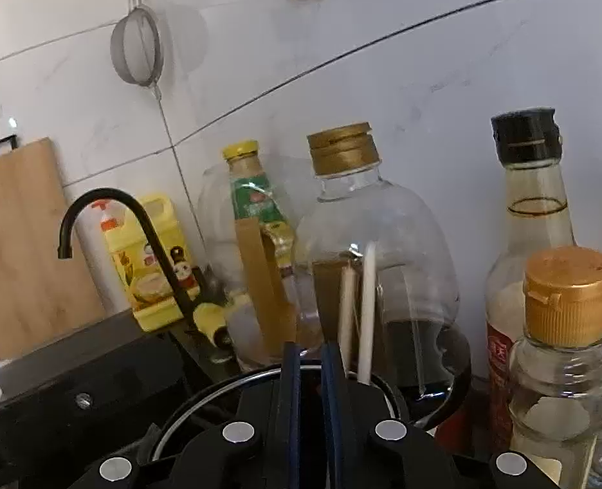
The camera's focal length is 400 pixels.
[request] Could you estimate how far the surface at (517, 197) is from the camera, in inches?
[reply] 6.3 inches from the camera.
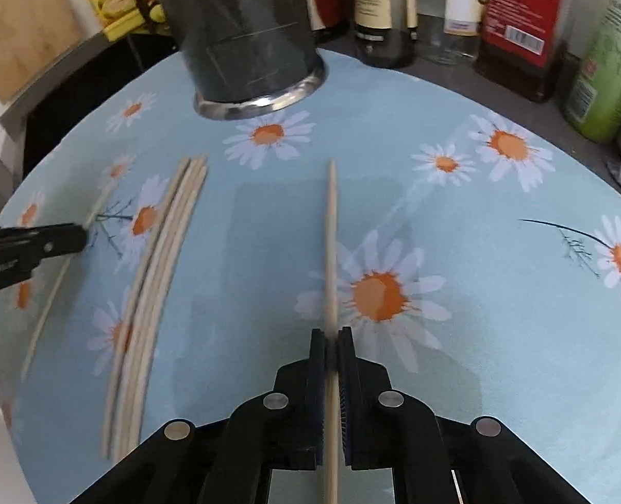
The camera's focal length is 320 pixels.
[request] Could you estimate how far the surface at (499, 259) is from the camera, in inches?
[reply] 5.3 inches from the camera.
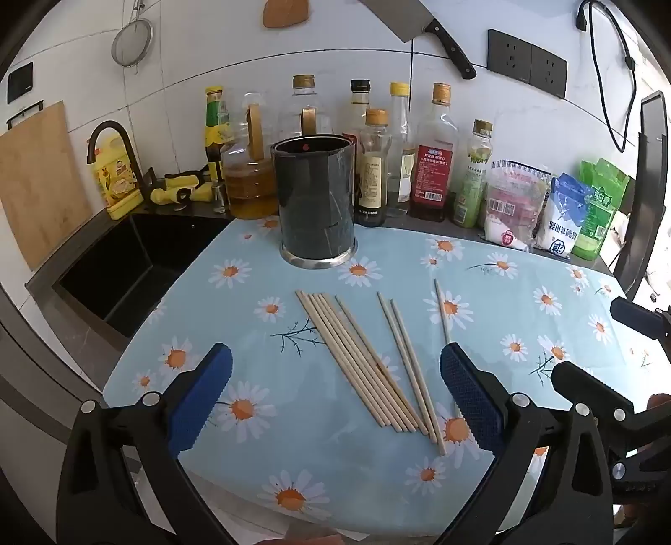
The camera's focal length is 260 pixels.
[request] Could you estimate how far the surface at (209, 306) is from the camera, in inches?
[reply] 12.2 inches from the camera.
